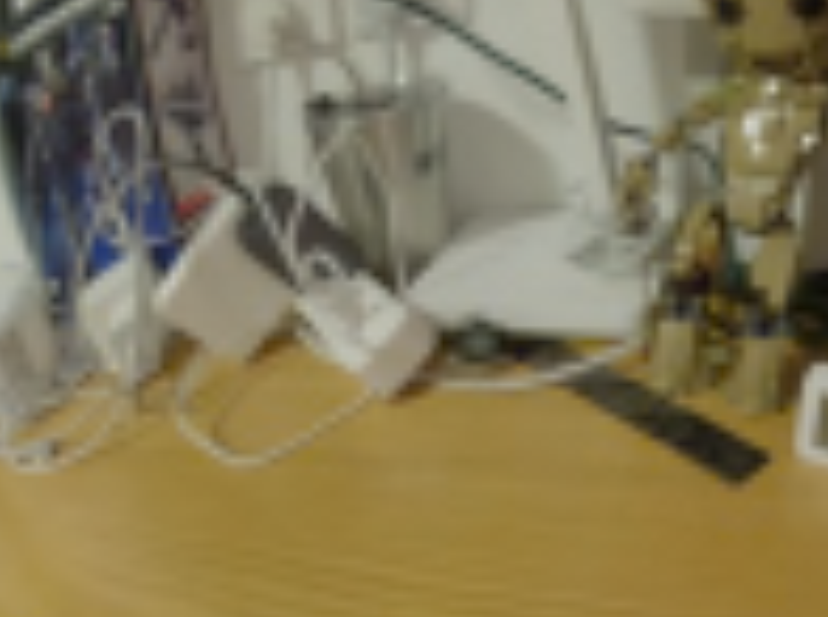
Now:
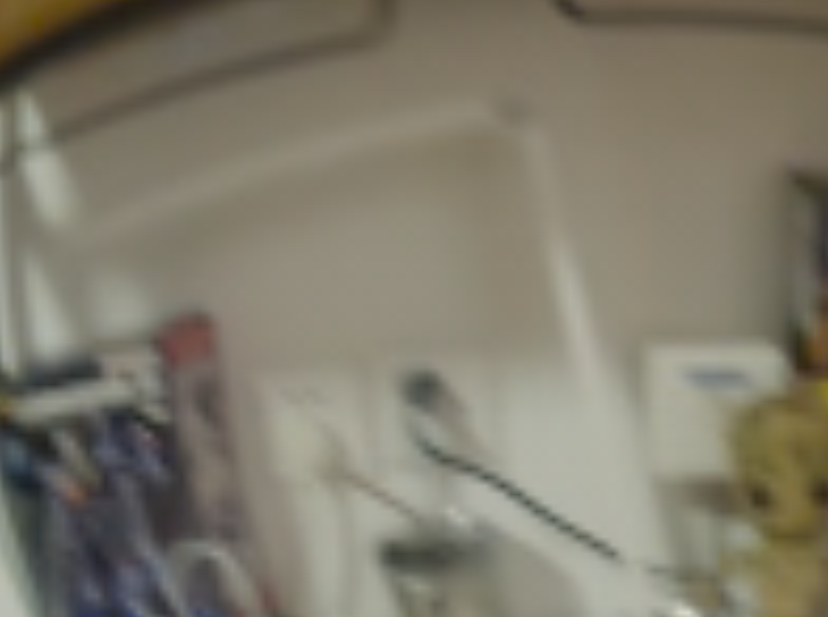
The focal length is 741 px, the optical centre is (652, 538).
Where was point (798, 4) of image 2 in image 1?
out of view
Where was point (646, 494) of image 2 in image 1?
[635, 56]
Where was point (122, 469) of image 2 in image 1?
[85, 69]
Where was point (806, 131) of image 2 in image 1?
out of view
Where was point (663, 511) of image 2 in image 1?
[656, 78]
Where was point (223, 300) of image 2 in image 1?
out of view
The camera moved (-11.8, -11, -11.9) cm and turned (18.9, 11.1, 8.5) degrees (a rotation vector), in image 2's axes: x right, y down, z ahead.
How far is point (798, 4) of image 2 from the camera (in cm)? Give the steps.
Same point in image 1: out of view, so can't triangulate
Depth by eye ≈ 40.0 cm
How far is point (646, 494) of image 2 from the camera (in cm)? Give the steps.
Same point in image 1: (635, 56)
Lens distortion: too large to triangulate
Depth by eye ≈ 55.4 cm
